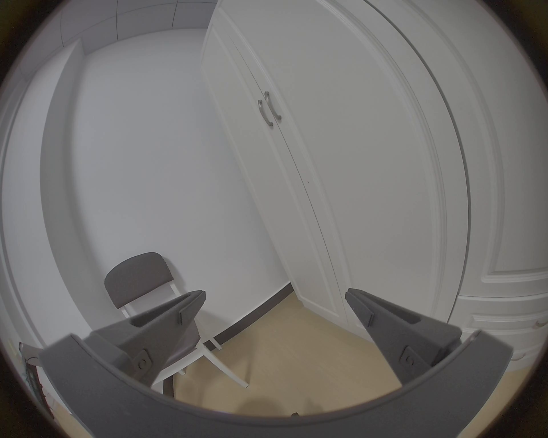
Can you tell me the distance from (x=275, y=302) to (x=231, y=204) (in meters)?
0.80

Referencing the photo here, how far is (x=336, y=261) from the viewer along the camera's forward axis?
47.7cm

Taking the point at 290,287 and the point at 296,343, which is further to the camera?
the point at 290,287

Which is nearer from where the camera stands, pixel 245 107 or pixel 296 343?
pixel 245 107

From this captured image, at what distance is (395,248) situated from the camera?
0.29 metres

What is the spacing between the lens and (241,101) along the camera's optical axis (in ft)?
1.62

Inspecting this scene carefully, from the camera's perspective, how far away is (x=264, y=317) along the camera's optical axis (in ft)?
3.19

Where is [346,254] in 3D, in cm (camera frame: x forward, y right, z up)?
(43.2, 23.1, -11.1)

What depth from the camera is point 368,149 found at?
10.11 inches

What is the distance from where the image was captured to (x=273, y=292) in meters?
1.06

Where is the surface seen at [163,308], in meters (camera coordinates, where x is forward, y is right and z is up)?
(0.056, -0.055, -0.045)

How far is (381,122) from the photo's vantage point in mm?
210

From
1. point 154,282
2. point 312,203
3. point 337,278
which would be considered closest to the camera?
point 312,203

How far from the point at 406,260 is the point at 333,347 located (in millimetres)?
622

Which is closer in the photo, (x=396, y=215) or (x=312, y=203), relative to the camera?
(x=396, y=215)

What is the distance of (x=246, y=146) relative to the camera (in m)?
0.61

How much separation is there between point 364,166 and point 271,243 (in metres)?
0.87

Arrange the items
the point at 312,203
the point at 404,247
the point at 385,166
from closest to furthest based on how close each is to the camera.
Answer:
the point at 385,166
the point at 404,247
the point at 312,203

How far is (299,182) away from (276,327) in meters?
0.92

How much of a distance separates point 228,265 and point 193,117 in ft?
3.36

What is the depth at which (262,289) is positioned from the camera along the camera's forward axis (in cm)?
101.4

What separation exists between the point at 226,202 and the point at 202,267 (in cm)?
43.0

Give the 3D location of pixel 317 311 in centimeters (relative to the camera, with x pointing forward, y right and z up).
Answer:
(79.9, 26.9, -56.6)
